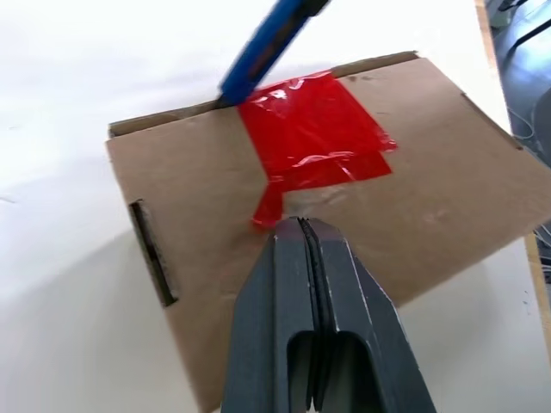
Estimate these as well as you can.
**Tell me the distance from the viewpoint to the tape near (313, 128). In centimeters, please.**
approx. 13.2 cm

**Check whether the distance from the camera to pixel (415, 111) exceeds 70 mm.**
yes

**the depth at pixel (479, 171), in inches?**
approx. 5.1 in

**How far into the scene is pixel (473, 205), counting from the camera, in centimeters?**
approx. 12.1 cm

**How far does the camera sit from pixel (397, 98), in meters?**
approx. 0.149 m

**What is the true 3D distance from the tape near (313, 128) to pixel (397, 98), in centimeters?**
approx. 4.6 cm

